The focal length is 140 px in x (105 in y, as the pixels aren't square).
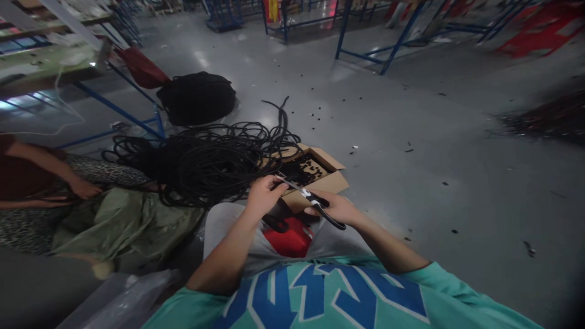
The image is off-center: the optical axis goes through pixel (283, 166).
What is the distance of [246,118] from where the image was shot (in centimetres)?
148.9

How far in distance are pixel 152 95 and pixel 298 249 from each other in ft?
7.198

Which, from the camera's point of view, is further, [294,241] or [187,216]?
[187,216]

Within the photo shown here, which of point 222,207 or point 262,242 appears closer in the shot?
point 262,242

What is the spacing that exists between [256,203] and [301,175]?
802 mm

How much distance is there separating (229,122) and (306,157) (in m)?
0.955

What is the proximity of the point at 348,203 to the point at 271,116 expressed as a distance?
56.91 inches

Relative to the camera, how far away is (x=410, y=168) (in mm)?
1085

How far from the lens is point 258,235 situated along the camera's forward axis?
1.386 ft

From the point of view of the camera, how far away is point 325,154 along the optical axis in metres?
1.058

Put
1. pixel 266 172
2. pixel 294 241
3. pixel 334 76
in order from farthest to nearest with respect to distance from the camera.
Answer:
pixel 334 76 > pixel 266 172 > pixel 294 241

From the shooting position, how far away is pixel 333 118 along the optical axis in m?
1.410

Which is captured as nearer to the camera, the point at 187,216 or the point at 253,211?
the point at 253,211

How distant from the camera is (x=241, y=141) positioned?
4.200 feet

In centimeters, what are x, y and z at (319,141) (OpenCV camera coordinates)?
(31.9, -29.4, 127.8)

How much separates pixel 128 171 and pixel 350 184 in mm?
1423

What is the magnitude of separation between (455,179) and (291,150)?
3.945 feet

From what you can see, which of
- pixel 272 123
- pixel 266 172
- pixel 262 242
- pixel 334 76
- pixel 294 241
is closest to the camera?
pixel 262 242

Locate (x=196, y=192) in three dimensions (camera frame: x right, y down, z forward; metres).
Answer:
(-0.578, 0.227, 0.961)

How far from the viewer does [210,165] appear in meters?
0.946

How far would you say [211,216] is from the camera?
429mm

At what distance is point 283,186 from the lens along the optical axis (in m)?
0.291

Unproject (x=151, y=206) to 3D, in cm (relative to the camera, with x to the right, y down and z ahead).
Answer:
(-85.5, 34.3, 93.3)
